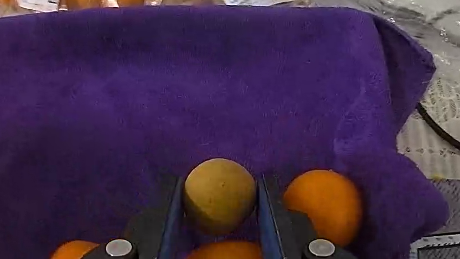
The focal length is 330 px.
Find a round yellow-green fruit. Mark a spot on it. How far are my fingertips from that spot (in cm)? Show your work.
Where the fingertips would meet: at (222, 193), depth ≈ 12.9 cm
Round yellow-green fruit: at (220, 187), depth ≈ 10.8 cm
Forward = object depth − fingertip depth = 10.8 − 12.9 = -2.1 cm
Right of the fingertips ≈ -0.1 cm
Down from the fingertips ≈ -0.8 cm
Distance = √(forward² + right² + down²) = √((-2.1)² + (-0.1)² + (-0.8)²) = 2.2 cm
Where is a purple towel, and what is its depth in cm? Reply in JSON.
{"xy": [66, 111], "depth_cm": 18.1}
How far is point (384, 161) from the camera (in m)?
0.113
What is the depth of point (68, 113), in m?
0.180
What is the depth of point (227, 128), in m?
0.165
